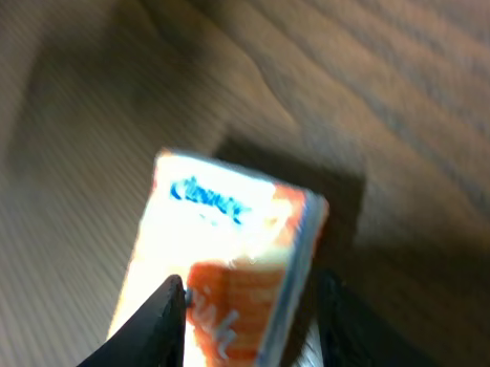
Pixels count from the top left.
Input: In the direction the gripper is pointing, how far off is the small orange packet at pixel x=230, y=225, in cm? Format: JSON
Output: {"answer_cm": 0.7}
